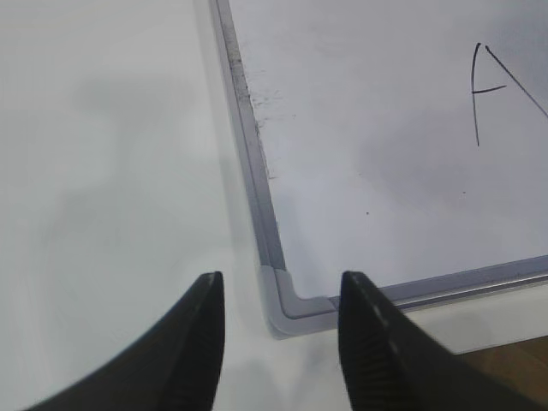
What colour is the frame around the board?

The frame is grey.

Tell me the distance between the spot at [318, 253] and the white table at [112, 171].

roughly 16.9 cm

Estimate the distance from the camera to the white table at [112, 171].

The camera is 32.6 cm from the white table at [112, 171].

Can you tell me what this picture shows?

A framed whiteboard with some thin black pen lines on it lies on a white surface, with two dark gripper fingers reaching in from the bottom.

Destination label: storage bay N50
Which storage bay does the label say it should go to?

Bay N50

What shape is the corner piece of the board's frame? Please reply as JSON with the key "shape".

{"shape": "L-shaped"}

